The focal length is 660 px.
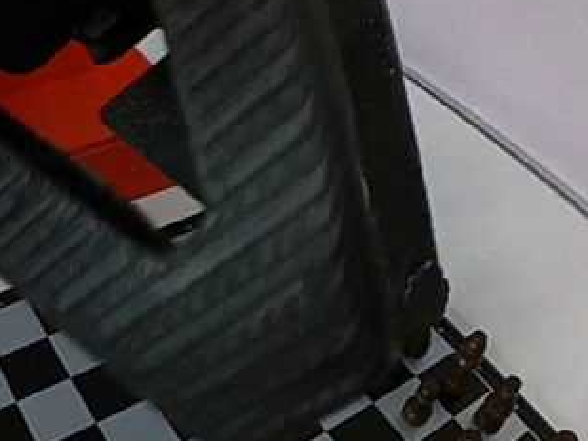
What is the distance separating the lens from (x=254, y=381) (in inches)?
1.83

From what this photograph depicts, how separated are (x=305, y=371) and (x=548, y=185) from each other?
1.859ft

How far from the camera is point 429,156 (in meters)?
0.533

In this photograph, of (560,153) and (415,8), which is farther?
(415,8)

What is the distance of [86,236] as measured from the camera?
1.87 inches

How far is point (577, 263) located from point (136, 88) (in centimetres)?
41.2

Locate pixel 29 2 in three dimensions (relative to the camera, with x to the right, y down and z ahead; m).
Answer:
(-0.042, -0.036, 0.096)

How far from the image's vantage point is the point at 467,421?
0.331m

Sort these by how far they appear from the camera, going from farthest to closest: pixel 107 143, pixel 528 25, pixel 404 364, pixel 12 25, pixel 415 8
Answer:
pixel 415 8 > pixel 528 25 > pixel 107 143 > pixel 404 364 > pixel 12 25

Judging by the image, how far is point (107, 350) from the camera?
0.159 ft

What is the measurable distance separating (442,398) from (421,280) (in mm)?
252

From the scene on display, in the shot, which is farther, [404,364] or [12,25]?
[404,364]

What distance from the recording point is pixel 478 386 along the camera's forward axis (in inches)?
13.72

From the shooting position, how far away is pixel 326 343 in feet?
0.147

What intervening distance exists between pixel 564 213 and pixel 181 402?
0.506 metres

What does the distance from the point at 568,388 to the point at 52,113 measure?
0.444 m

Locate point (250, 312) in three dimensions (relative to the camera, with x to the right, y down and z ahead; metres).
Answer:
(-0.003, 0.006, 0.046)

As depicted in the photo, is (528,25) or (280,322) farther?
(528,25)

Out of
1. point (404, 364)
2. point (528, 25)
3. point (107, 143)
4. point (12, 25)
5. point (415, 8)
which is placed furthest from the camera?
point (415, 8)

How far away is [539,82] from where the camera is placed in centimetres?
55.7

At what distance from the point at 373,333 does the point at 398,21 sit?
0.676 m

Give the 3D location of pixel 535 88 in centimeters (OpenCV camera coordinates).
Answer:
(22.0, -12.2, 56.2)

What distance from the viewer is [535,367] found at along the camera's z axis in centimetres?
38.4
